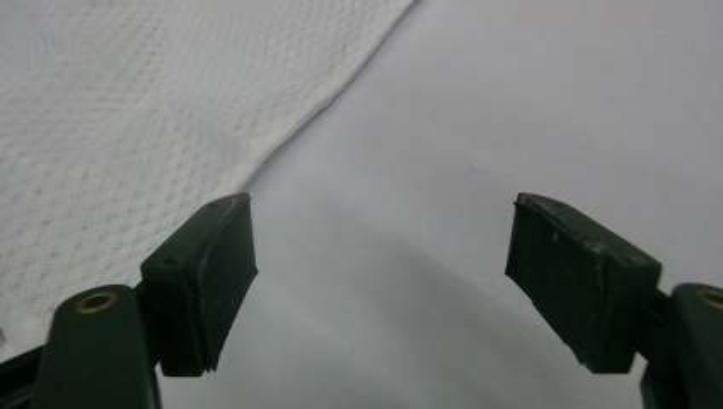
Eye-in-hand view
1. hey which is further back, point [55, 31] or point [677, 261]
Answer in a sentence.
I think point [55, 31].
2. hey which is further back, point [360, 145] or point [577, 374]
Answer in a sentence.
I think point [360, 145].
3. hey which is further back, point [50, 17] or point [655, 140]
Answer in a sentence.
I think point [50, 17].
